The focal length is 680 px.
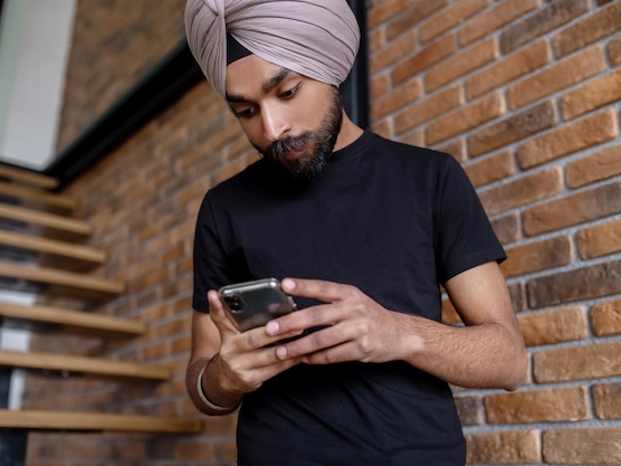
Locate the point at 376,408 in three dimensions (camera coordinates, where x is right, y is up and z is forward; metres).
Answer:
(0.09, -0.24, 0.92)

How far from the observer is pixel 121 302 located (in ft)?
9.04

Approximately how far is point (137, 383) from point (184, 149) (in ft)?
2.91

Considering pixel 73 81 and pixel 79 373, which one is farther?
pixel 73 81

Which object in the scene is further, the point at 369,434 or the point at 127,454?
the point at 127,454

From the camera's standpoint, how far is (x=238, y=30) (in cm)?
106

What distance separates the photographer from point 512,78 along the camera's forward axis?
4.88 feet

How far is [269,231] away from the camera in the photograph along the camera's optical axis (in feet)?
3.44

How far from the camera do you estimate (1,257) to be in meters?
2.71

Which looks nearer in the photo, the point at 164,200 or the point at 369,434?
the point at 369,434

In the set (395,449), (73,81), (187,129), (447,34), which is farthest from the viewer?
(73,81)

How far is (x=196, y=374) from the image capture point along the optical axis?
1083 mm

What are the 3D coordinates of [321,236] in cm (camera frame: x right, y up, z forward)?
(2, -1, 102)

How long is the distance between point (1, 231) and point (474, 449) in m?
1.96

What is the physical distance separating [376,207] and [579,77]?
607mm

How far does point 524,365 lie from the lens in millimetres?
971

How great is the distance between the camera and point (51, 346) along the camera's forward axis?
10.3ft

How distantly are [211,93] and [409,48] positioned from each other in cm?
95

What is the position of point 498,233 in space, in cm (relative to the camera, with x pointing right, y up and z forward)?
(40, 0, 144)

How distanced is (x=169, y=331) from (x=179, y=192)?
52 centimetres

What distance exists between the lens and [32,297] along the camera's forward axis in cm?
346

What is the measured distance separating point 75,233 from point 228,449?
1463 millimetres

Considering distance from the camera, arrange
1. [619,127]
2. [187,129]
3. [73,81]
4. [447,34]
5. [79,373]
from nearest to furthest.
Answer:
[619,127]
[447,34]
[79,373]
[187,129]
[73,81]
